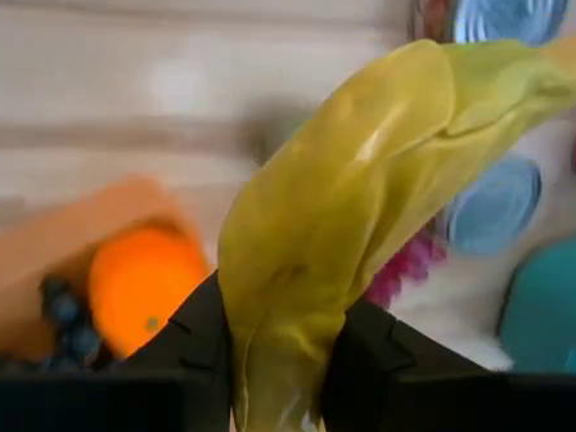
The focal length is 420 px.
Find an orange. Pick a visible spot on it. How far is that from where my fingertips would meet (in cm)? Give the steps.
Where the fingertips would meet: at (272, 284), depth ≈ 11.0 cm
Orange: at (148, 266), depth ≈ 22.3 cm
Ahead = object depth − fingertip depth = 22.3 − 11.0 = 11.3 cm
Right of the fingertips ≈ -5.6 cm
Down from the fingertips ≈ 1.1 cm
Straight-line distance = √(ahead² + right² + down²) = √(11.3² + (-5.6)² + 1.1²) = 12.7 cm
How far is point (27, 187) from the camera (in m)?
0.232
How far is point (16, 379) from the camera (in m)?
0.035
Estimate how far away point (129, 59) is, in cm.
21.8
